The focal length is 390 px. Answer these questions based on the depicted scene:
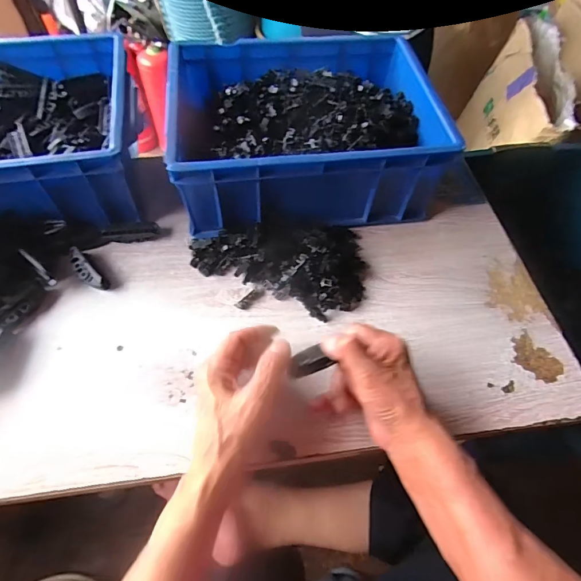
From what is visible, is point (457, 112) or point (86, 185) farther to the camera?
point (457, 112)

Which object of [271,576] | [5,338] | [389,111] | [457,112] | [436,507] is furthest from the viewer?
[457,112]

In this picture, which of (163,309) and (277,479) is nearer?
(163,309)

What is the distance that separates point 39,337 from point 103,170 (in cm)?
20.0

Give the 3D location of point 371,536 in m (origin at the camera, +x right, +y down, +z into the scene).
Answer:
(0.104, 0.318, 0.509)

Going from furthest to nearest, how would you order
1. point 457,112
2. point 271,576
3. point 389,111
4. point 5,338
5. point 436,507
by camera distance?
point 457,112 → point 389,111 → point 271,576 → point 5,338 → point 436,507

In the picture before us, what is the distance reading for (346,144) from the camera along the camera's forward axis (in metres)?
0.481

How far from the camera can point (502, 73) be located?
1174mm

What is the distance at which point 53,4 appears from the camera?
1.429 meters

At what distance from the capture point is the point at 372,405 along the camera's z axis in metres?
0.336

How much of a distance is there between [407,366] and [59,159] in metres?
0.412

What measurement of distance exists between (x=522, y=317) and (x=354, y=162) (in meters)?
0.276

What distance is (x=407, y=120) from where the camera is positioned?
0.527 m

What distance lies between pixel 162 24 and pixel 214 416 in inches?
63.93

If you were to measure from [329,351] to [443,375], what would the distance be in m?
0.162

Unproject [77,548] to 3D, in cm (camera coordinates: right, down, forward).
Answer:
(-51.9, 62.9, 96.0)

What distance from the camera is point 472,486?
0.994 feet

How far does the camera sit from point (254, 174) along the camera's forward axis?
0.435 metres

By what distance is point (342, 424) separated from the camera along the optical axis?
391mm

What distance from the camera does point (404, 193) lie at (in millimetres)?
505

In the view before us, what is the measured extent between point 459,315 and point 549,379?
11.4 cm

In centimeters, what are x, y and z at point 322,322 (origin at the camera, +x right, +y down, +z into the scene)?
(3.7, 3.7, 46.3)

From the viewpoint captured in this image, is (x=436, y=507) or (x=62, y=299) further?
(x=62, y=299)
